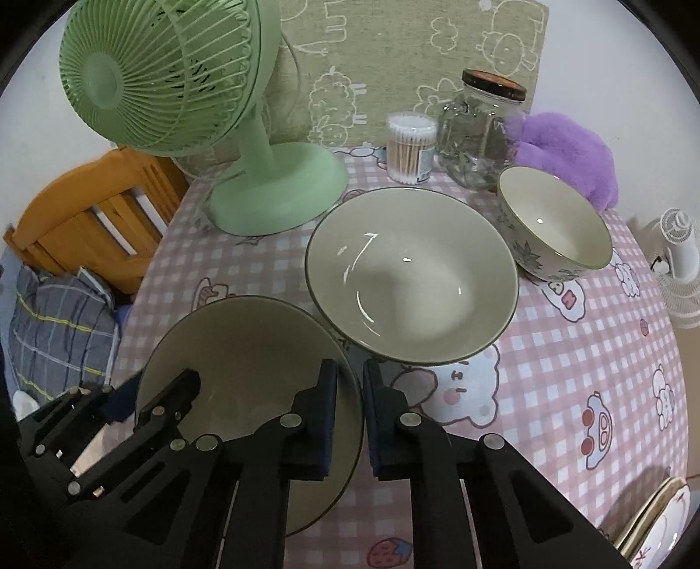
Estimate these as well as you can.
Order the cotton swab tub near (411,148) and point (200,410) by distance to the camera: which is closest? point (200,410)
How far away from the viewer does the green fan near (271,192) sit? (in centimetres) about 26.3 centimetres
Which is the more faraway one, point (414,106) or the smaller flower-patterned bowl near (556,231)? point (414,106)
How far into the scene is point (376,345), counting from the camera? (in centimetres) about 13.0 centimetres
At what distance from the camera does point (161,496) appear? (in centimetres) about 4.3 centimetres
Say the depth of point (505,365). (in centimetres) about 17.7 centimetres
